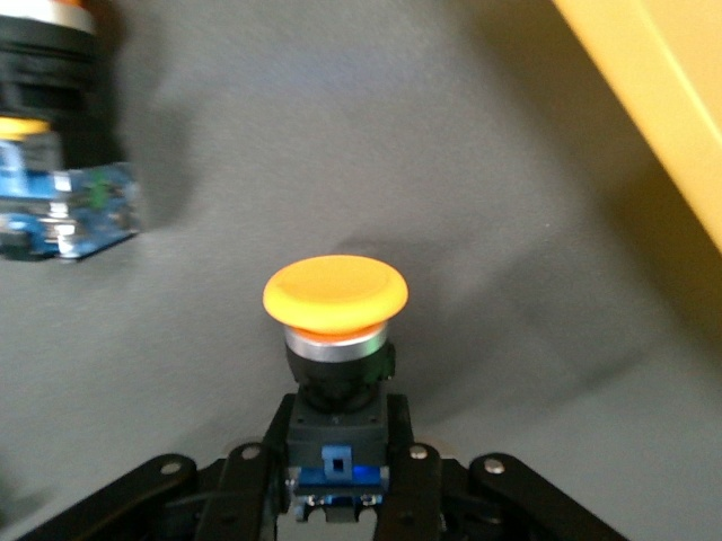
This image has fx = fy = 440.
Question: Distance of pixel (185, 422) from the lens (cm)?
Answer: 17.2

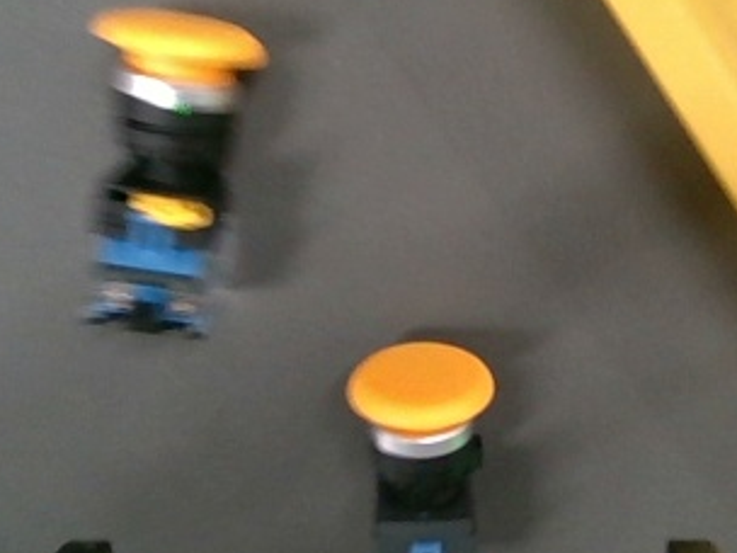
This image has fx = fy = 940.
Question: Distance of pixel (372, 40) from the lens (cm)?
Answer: 25.0

